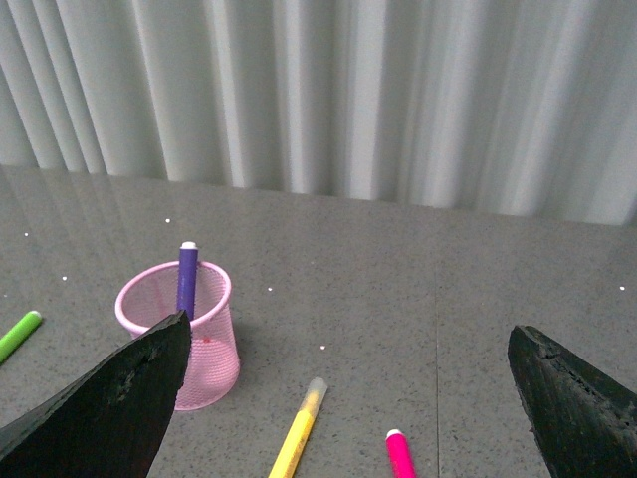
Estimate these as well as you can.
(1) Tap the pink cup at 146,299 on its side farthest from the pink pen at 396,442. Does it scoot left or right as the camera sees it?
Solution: right
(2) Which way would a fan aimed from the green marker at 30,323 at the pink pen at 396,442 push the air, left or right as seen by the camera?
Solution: right
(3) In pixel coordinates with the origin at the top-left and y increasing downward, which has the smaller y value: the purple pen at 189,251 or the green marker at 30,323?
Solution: the purple pen
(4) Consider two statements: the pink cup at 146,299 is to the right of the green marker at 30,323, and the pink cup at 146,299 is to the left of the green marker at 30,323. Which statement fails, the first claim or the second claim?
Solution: the second claim
